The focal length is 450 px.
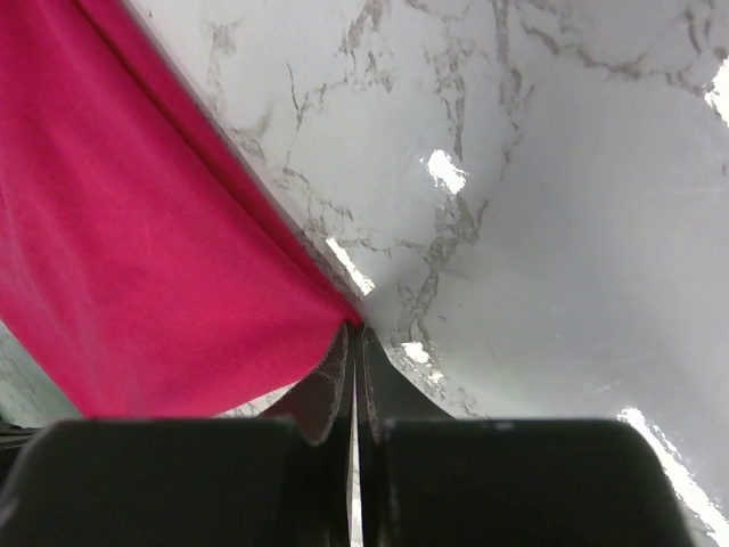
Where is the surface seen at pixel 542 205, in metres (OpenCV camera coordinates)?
(0.043, -0.017, 0.107)

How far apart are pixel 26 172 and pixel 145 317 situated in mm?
75

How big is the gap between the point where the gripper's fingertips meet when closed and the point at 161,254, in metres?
0.083

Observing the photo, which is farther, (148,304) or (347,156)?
(148,304)

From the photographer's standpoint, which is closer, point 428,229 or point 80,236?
point 428,229

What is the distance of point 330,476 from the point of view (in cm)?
4.9

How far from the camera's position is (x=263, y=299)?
15.8cm

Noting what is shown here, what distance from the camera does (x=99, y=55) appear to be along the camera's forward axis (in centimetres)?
14.1

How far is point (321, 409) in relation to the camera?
8.0 cm

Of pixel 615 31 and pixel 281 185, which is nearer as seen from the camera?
pixel 615 31

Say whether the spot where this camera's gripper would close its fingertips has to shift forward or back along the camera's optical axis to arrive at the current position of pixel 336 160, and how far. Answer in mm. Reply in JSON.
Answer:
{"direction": "back", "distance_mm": 22}

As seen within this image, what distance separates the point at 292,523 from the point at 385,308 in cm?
10.6

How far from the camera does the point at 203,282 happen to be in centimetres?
16.7

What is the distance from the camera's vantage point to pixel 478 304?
0.418 feet

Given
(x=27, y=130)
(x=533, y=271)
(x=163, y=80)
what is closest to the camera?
(x=533, y=271)

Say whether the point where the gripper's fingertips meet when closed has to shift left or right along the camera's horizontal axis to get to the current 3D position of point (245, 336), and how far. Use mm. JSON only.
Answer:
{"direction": "left", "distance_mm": 43}

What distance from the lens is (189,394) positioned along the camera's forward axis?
20.9cm

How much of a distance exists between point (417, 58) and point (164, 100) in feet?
0.273

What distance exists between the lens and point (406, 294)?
13.8 cm

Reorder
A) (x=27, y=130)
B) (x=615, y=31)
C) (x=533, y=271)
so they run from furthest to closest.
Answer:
(x=27, y=130)
(x=533, y=271)
(x=615, y=31)

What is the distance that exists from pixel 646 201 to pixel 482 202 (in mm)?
36

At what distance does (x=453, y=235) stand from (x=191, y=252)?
0.317ft

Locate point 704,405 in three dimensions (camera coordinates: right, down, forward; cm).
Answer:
(8.7, 3.3, 11.2)

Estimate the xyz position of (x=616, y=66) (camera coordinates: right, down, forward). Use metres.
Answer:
(0.051, -0.041, 0.088)

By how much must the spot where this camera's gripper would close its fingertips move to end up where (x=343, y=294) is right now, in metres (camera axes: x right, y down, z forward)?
(-0.004, -0.014, 0.000)

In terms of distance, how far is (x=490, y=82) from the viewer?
9.9 cm
